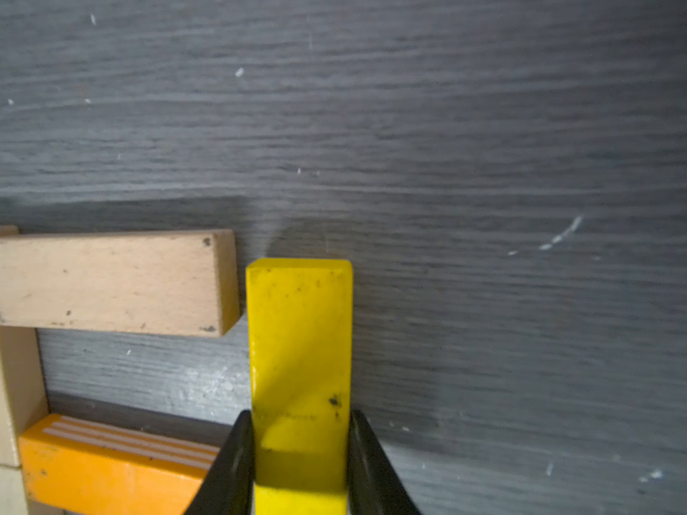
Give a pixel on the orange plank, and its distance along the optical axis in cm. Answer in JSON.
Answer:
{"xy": [107, 463], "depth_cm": 9.5}

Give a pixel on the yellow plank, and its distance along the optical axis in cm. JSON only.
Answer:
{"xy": [300, 347], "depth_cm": 7.8}

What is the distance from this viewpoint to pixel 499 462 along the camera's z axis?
0.098m

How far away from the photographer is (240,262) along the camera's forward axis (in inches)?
3.70

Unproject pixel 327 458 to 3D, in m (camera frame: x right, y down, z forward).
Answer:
(-0.005, 0.055, 0.083)

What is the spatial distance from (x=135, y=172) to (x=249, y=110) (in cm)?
4.6

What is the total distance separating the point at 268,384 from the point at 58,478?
0.104m

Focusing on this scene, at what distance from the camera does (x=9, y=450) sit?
0.316 feet

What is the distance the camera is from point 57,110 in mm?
90

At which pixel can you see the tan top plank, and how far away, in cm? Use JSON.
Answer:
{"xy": [107, 283], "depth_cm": 8.3}

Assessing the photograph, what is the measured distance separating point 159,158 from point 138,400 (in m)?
0.089

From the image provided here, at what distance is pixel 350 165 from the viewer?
3.43 inches

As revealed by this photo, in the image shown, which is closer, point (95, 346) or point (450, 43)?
point (450, 43)

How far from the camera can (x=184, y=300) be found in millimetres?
81

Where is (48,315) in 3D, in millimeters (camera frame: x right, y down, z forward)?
(-101, 19, 86)

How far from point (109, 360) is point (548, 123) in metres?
0.164

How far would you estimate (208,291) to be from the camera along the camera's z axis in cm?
8.0

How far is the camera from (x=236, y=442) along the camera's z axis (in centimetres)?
7.4
